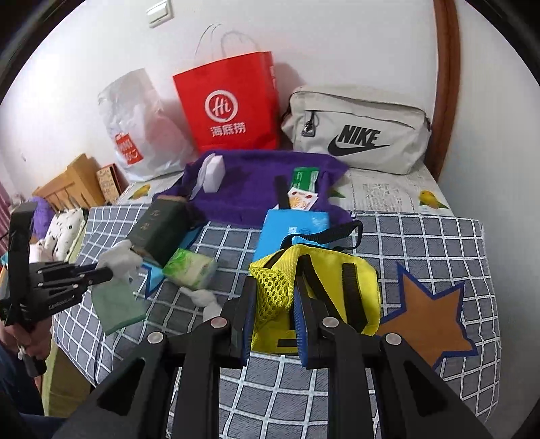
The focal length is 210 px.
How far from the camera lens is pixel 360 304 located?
127mm

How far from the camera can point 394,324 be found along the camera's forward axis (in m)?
0.212

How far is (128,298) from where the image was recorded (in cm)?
21.0

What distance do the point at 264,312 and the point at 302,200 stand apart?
0.939 feet

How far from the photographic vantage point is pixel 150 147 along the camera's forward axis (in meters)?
0.444

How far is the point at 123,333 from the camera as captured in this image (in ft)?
0.787

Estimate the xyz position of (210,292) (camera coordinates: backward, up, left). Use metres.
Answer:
(-0.267, -0.087, 0.087)

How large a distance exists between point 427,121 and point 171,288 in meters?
0.691

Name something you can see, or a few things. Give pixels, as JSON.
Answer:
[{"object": "yellow mesh pouch", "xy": [313, 290]}]

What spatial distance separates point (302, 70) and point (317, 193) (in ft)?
1.203

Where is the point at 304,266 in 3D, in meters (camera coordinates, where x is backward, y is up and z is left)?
(-0.126, -0.023, -0.018)

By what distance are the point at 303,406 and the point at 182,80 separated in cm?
64.8

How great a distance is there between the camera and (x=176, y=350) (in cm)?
6.4

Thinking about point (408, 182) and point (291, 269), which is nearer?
point (291, 269)

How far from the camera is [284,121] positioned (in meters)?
0.476

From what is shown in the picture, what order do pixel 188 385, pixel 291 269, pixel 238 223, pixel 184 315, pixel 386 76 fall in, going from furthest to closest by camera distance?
pixel 386 76
pixel 238 223
pixel 184 315
pixel 291 269
pixel 188 385

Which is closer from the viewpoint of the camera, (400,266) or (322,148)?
(400,266)

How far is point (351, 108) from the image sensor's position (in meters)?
0.379
